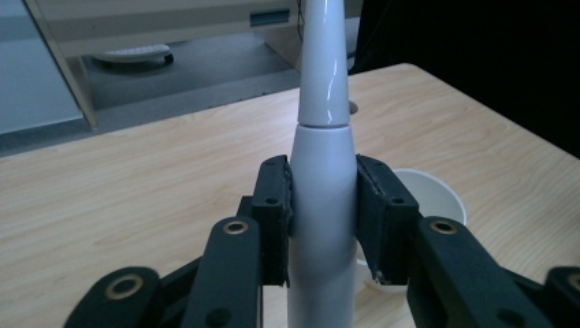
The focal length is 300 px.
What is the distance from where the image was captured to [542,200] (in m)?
0.380

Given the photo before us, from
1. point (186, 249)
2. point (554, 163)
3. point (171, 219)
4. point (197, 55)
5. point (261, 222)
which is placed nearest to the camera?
point (261, 222)

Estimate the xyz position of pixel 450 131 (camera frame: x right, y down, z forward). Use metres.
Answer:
(0.261, -0.051, 0.475)

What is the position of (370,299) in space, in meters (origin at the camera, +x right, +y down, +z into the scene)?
(0.076, 0.127, 0.274)

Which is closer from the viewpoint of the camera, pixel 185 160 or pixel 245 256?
pixel 245 256

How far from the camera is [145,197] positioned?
34.0 centimetres

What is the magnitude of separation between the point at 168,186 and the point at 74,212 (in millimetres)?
99

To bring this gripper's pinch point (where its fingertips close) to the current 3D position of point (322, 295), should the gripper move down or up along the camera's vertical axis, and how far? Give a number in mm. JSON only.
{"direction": "down", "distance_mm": 38}

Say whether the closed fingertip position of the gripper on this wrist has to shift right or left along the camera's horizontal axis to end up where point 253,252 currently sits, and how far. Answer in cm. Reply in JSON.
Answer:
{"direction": "left", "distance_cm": 1.8}

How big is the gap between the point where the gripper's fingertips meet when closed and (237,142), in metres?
0.318

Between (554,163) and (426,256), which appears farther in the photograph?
(554,163)

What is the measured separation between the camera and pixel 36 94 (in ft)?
3.730

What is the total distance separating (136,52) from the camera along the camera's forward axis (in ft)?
5.174

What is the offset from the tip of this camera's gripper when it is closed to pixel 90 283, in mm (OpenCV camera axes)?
(-191, 103, 155)

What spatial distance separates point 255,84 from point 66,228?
56.90 inches

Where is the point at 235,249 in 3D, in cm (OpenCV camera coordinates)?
(-1.1, 1.8, 6.3)

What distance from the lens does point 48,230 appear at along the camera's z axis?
0.302 meters

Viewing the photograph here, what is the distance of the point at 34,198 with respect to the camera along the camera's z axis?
32.7cm

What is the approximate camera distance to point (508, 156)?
1.442ft

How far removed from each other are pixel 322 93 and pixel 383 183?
3.2 cm

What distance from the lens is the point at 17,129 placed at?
118.0cm

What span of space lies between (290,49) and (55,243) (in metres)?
1.726

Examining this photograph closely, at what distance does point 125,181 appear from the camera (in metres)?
0.354

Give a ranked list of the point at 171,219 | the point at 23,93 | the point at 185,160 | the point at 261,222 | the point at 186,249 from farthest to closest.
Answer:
1. the point at 23,93
2. the point at 185,160
3. the point at 171,219
4. the point at 186,249
5. the point at 261,222

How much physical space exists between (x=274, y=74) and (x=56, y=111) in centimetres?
107.0

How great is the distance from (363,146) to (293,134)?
0.103m

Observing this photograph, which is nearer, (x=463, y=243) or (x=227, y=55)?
(x=463, y=243)
